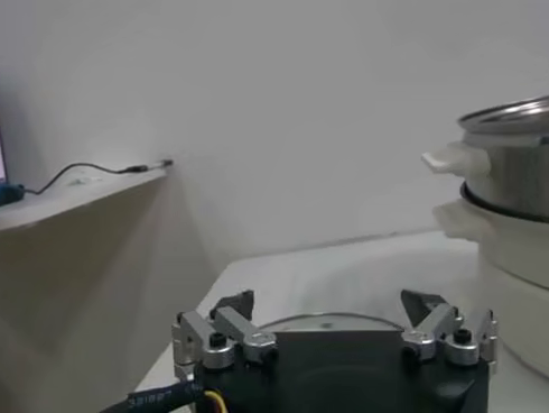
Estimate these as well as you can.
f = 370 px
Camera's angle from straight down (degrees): 77°
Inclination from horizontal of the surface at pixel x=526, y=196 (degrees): 87°
